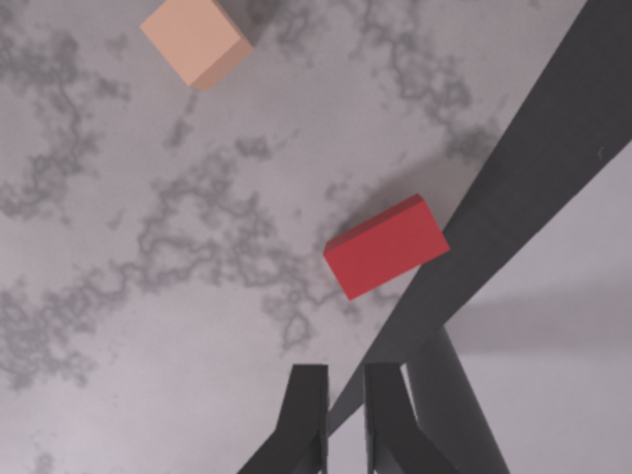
1. Checking: how far is the block at pixel [384, 247] from my camera right now (cm)?
19.0
2. Checking: how far is the surface at [570, 426] from my camera right now (cm)?
101.7
3. Checking: how far is the surface at [176, 36] from my camera right now (cm)?
18.0
